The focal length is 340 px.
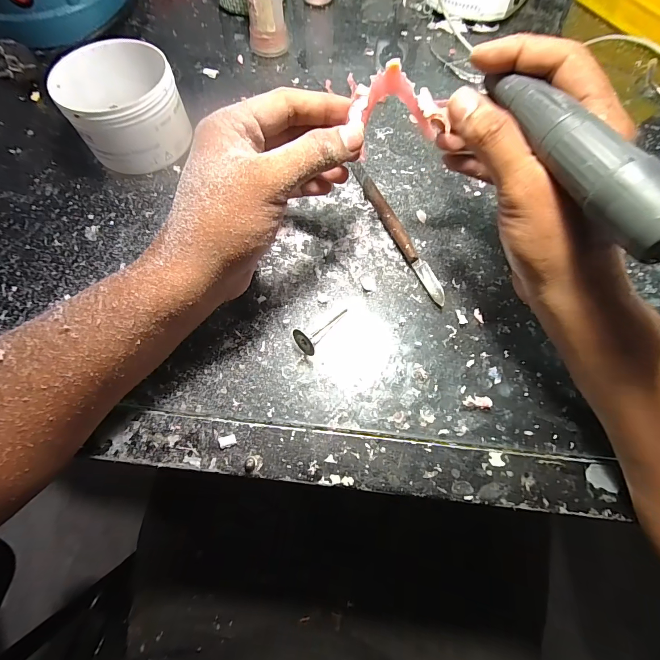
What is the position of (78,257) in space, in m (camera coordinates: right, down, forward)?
(-0.202, -0.058, 0.276)

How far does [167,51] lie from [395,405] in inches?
18.03

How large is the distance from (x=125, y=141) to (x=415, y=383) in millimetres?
298

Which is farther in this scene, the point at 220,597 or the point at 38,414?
the point at 220,597

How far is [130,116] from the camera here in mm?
268

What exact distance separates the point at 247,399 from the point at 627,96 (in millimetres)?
489

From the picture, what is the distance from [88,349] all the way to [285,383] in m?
0.11

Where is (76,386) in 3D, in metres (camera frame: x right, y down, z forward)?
(-0.131, 0.029, 0.178)

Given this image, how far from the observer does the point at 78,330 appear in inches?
6.80

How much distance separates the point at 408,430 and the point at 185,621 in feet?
1.06

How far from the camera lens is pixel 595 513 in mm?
206

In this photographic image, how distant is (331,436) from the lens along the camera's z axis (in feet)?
0.73

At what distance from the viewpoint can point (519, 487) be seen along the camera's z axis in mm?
212

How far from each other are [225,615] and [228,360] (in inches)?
11.63

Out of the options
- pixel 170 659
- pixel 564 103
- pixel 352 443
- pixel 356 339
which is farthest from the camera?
pixel 170 659

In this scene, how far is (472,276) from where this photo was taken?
0.886 feet

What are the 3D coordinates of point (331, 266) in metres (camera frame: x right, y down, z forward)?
(0.001, -0.051, 0.272)

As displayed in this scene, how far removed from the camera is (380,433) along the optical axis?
22.6 centimetres

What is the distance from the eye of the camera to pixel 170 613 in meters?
0.35

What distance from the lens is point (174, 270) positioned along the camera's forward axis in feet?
0.58

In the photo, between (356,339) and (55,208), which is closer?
(356,339)

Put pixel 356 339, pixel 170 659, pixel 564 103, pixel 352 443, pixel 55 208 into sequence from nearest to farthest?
pixel 564 103, pixel 352 443, pixel 356 339, pixel 55 208, pixel 170 659

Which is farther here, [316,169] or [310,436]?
[310,436]
